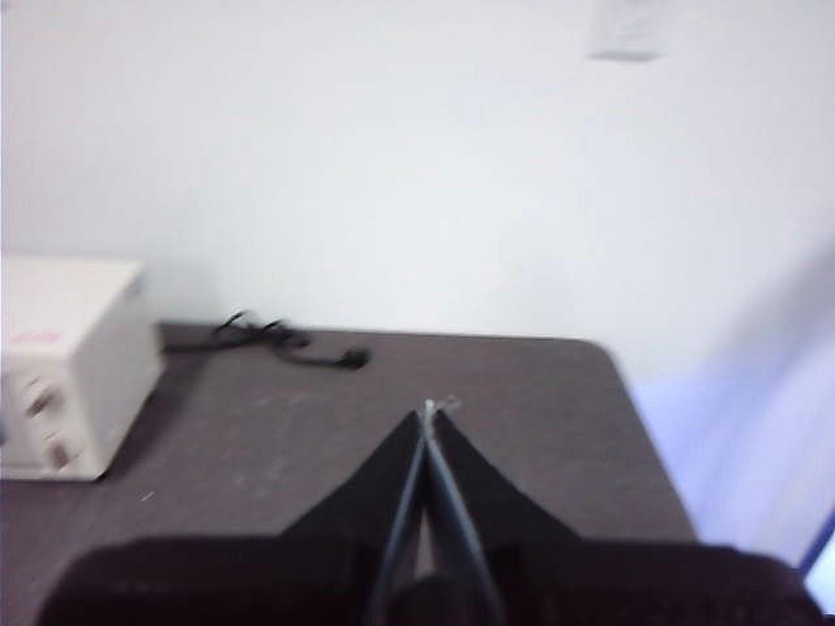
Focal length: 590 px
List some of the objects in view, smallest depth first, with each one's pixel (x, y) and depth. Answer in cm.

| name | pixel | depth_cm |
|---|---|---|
| white metal box | [81, 357] | 62.4 |
| black power cable | [240, 330] | 97.8 |

